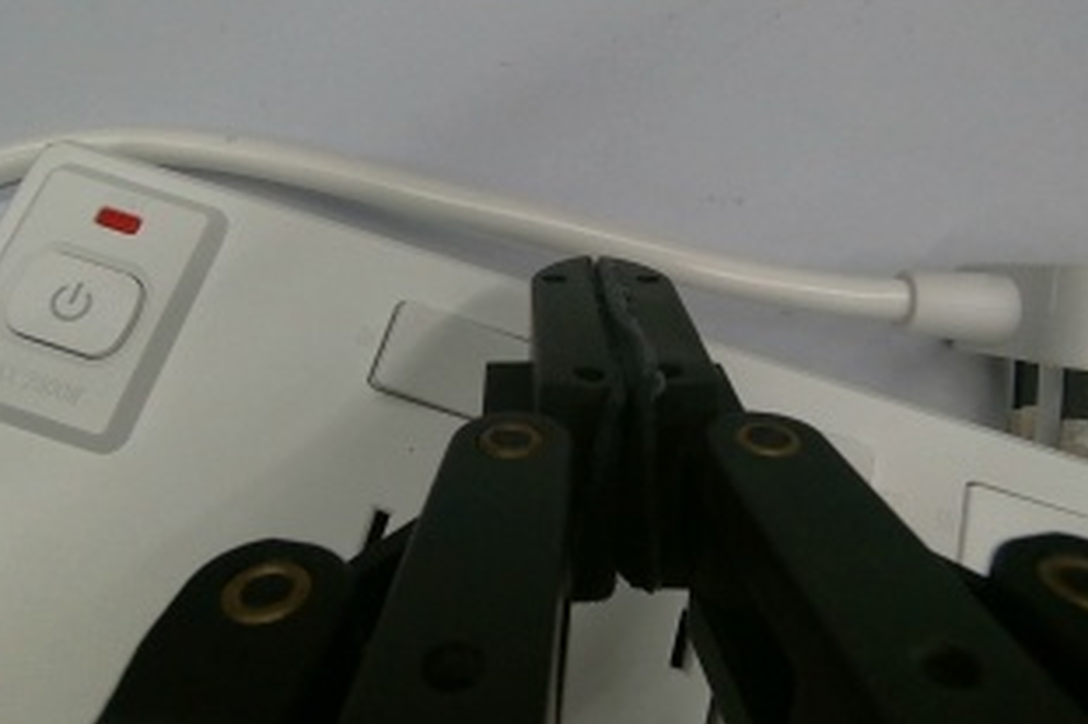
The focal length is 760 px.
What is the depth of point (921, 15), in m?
0.170
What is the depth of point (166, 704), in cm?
4.9
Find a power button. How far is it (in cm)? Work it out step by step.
Position in the image: (75, 299)
Endpoints: (16, 286), (133, 323)
Size in pixels = √((133 - 16)² + (323 - 286)²) = 123 px
Physical size ≈ 1.8 cm
Distance from the camera = focal length · physical size / size in pixels = 760 · 1.8 / 123 = 11.1 cm
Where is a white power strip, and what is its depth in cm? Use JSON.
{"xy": [127, 442], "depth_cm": 10.5}
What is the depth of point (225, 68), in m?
0.153
